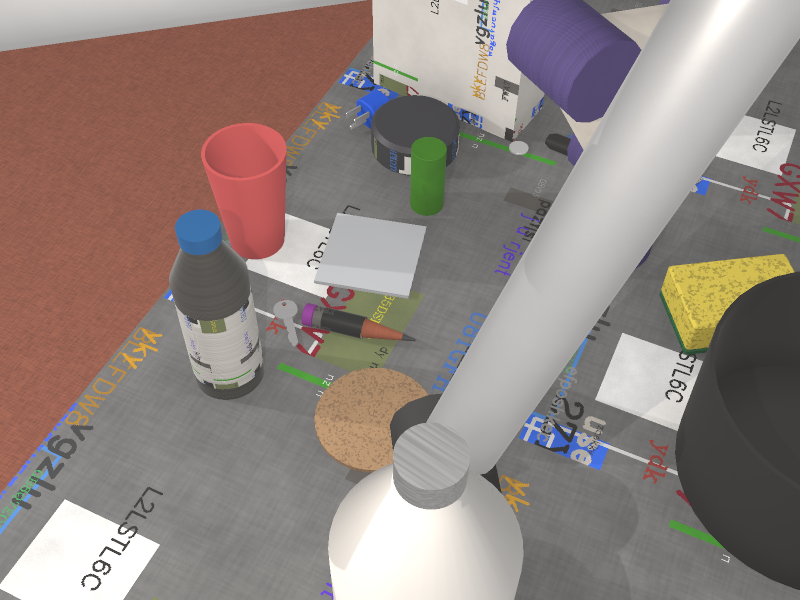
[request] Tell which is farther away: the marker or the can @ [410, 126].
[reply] The can.
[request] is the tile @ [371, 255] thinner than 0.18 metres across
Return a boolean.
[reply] True
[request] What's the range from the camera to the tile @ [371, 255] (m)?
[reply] 0.853 metres.
